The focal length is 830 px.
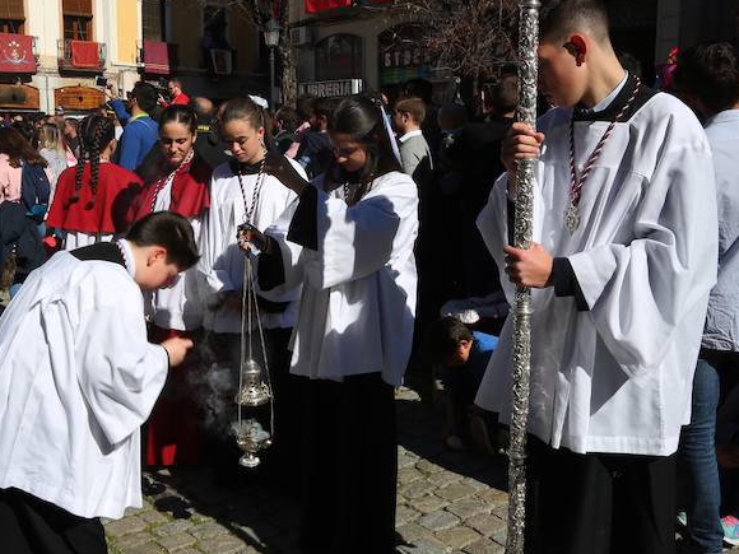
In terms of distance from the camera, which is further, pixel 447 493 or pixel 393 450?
pixel 447 493

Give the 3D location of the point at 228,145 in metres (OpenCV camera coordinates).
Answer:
(-0.71, -0.67, 4.17)

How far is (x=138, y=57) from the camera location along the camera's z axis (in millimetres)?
32427

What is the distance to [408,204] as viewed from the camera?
3392mm

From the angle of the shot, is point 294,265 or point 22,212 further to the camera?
point 22,212

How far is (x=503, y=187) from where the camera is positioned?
2616 millimetres

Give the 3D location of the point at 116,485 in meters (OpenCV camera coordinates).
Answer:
(-0.91, 0.75, 2.96)

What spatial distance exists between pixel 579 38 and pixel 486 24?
12594 mm

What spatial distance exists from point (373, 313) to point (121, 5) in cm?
3183

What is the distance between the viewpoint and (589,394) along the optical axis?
241 centimetres

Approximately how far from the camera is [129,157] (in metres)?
6.87

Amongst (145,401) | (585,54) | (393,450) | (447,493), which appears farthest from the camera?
(447,493)

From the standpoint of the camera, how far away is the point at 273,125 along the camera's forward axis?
9.03 metres

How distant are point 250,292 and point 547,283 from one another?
1.88 meters

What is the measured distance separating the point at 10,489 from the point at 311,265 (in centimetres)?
137

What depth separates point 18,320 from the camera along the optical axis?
2844 millimetres

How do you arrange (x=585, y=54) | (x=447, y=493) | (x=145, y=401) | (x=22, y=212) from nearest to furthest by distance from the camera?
(x=585, y=54), (x=145, y=401), (x=447, y=493), (x=22, y=212)

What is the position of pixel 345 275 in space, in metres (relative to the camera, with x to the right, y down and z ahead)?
(-0.09, -0.01, 3.21)

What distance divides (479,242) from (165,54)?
99.2 ft

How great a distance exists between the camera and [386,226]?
326 centimetres

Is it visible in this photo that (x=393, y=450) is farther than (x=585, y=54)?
Yes

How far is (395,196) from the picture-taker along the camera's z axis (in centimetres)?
336

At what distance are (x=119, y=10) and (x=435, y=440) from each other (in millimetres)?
30670
